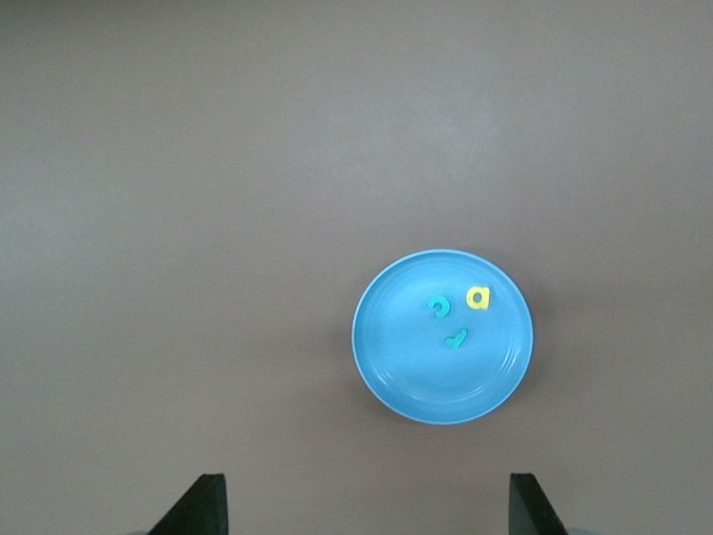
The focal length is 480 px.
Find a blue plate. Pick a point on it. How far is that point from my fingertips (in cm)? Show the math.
Where the fingertips would meet: pixel (369, 484), depth ≈ 16.4 cm
Blue plate: pixel (441, 325), depth ≈ 54.2 cm
Forward = object depth − fingertip depth = 54.2 − 16.4 = 37.8 cm
Right of the fingertips ≈ 5.7 cm
Down from the fingertips ≈ -3.7 cm
Total distance = √(forward² + right² + down²) = √(37.8² + 5.7² + (-3.7)²) = 38.4 cm
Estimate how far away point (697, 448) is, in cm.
54.9
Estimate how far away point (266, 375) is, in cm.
57.4
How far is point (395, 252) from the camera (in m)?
0.54
